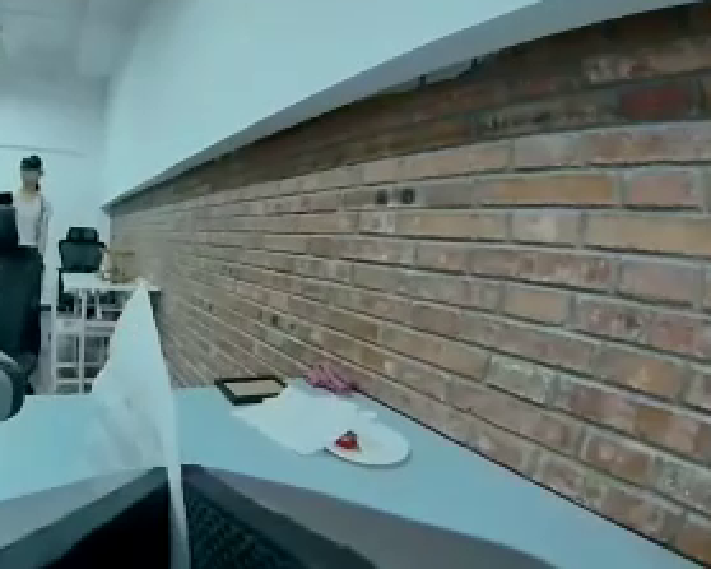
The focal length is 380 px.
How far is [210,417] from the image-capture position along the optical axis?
63.9 cm

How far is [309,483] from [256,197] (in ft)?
3.40

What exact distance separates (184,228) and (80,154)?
3182 mm

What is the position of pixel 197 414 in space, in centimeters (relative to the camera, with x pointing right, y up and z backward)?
(-26.9, -24.1, -63.7)

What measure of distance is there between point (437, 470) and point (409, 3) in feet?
2.57

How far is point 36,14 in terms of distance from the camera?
2.32m

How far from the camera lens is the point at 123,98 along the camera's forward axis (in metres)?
2.85

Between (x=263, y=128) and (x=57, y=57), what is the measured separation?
4301 millimetres

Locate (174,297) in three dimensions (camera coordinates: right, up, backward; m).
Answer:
(-0.983, -0.075, -1.980)

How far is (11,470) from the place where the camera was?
0.32m

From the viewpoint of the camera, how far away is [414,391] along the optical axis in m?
0.82

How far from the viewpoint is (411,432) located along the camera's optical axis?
752mm

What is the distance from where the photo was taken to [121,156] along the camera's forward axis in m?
2.85

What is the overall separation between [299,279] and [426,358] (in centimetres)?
46.5

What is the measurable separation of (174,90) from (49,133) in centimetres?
325.1

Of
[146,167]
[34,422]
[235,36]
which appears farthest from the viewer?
[146,167]

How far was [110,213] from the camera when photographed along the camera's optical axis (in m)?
3.89

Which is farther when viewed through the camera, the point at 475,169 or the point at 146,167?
the point at 146,167

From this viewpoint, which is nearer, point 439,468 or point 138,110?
point 439,468

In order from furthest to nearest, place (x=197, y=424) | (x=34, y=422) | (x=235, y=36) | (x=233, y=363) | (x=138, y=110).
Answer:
(x=138, y=110)
(x=233, y=363)
(x=235, y=36)
(x=197, y=424)
(x=34, y=422)

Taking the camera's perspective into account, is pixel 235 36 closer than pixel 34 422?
No

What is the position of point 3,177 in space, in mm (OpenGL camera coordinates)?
(-3937, 1338, -3090)

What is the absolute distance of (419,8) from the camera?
635 mm
